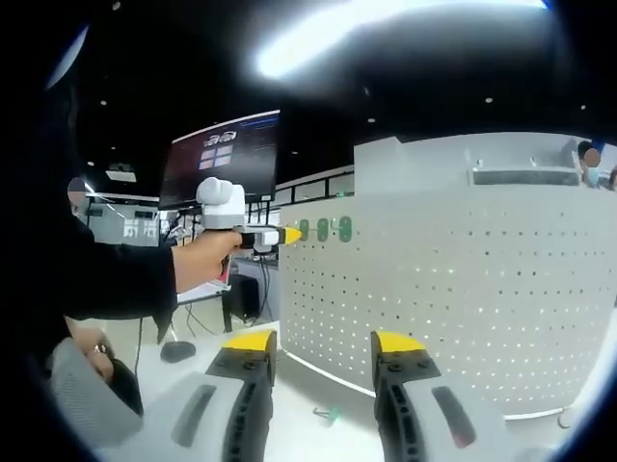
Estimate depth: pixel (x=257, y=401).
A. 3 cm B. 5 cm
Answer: B
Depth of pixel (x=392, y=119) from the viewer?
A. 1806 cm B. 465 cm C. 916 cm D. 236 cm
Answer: D
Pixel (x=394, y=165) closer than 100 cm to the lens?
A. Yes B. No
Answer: B
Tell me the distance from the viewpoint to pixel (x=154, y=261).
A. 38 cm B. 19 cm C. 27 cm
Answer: B
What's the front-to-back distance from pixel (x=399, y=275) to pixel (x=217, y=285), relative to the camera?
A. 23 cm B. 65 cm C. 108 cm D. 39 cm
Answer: D
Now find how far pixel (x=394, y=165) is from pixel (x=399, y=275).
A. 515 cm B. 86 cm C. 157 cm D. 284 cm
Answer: D
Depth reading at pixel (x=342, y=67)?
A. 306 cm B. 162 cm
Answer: B
